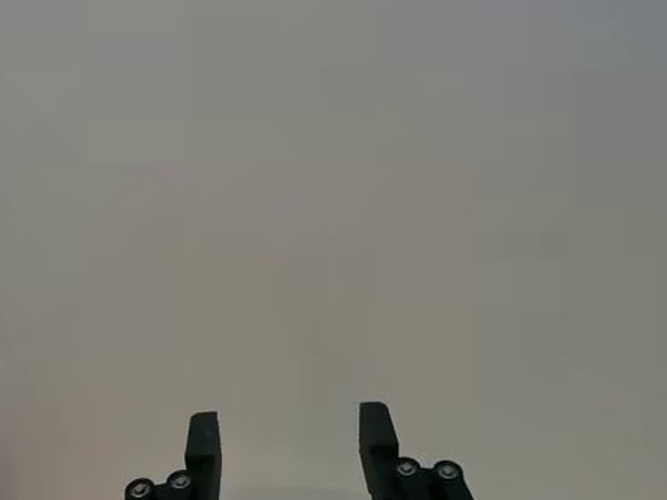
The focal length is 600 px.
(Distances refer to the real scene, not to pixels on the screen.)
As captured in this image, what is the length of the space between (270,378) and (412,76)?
0.224 metres

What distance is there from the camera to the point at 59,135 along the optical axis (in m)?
0.364

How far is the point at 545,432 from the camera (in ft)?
1.436

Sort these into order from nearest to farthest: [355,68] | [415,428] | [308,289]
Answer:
1. [355,68]
2. [308,289]
3. [415,428]

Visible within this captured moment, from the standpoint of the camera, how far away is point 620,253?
1.294 ft

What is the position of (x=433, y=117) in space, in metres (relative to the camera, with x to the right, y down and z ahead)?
(0.060, -0.080, 0.365)

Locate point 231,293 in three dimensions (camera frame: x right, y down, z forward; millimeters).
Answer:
(-69, 30, 400)

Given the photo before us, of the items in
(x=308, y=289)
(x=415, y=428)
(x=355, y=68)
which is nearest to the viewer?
(x=355, y=68)

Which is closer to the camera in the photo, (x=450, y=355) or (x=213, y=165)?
(x=213, y=165)

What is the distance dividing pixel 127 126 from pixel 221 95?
0.063 metres

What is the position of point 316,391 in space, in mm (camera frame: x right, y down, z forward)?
(-13, 100, 425)

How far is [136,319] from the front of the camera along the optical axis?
1.328 feet

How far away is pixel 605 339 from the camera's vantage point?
1.360 ft

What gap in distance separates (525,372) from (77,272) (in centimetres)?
31.5

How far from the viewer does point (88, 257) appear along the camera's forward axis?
0.390m

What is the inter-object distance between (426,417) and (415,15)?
269 millimetres

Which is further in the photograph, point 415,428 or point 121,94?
point 415,428

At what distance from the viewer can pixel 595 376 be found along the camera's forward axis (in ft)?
1.389

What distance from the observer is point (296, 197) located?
380 mm

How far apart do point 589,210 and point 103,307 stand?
32.6cm

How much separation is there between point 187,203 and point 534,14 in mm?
236

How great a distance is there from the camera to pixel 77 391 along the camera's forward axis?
1.383ft

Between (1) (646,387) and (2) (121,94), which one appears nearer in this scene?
(2) (121,94)
